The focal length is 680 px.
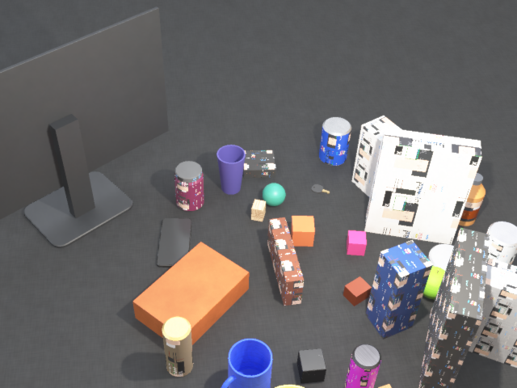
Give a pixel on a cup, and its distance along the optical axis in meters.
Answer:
[231, 167], 1.616 meters

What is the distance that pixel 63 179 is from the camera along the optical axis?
1.530 meters

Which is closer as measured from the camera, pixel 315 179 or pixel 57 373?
pixel 57 373

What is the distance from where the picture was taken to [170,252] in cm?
154.0

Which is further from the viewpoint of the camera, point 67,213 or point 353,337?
point 67,213

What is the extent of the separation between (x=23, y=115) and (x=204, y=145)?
563 millimetres

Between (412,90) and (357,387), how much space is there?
3.508ft

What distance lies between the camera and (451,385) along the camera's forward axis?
126.7cm

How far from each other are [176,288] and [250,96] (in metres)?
0.771

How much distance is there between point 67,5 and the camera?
2.326 meters

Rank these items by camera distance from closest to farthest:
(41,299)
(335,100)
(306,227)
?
(41,299)
(306,227)
(335,100)

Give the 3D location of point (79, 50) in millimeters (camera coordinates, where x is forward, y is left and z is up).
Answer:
(1381, 366, 293)

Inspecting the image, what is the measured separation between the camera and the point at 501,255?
1478 mm

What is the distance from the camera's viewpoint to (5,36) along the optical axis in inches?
85.54

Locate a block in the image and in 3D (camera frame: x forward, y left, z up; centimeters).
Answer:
[302,230], at (154.5, -10.1, -8.4)

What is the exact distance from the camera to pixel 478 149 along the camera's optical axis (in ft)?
4.659

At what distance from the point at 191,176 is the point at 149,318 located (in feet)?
1.179

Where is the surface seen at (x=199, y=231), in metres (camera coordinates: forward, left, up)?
(1.600, 0.139, -0.089)

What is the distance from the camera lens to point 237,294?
1445 mm
